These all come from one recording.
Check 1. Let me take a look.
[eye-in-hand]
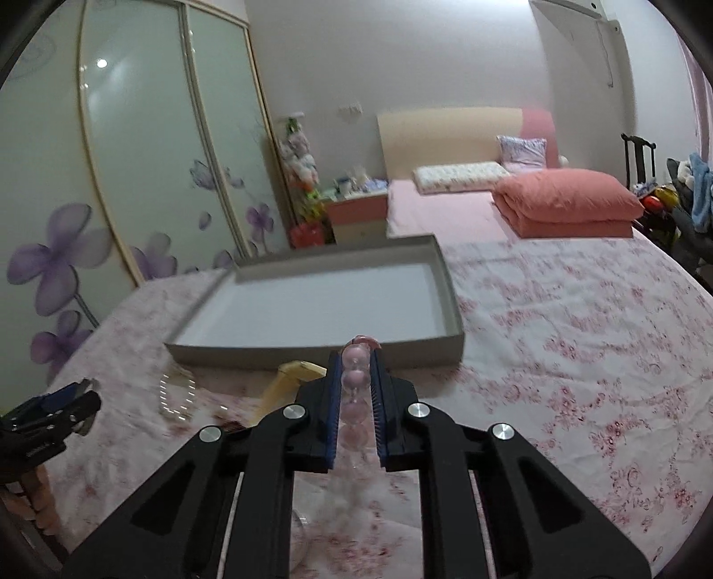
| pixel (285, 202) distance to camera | 2.22 m |
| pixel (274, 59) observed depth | 1.59 m |
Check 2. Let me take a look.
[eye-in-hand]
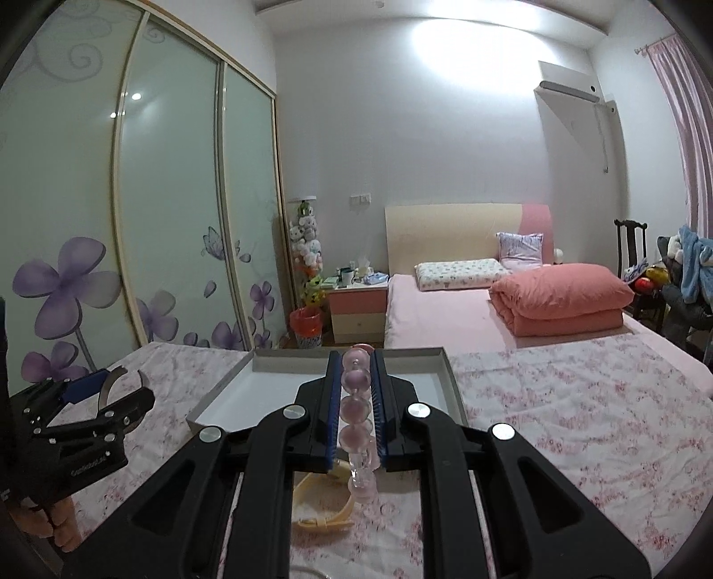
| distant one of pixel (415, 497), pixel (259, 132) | pixel (259, 132) |
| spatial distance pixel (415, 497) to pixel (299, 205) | 2.20 m |
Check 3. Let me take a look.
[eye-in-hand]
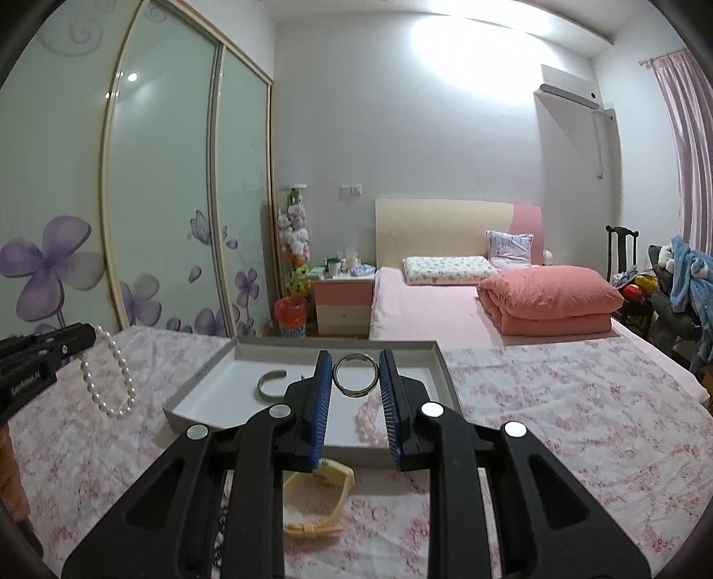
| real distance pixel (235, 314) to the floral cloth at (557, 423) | 1.76 m |
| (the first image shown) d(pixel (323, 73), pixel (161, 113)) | 1.32 m |
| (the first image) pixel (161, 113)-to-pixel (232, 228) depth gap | 0.65 m |
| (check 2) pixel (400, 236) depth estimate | 2.12 m |
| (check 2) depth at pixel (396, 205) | 2.13 m |
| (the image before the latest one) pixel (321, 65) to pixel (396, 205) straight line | 1.54 m |
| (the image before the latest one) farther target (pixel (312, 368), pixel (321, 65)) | pixel (321, 65) |
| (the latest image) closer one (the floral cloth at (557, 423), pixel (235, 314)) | the floral cloth at (557, 423) |
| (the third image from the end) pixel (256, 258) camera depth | 0.42 m |
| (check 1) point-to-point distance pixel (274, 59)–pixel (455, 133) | 1.58 m |
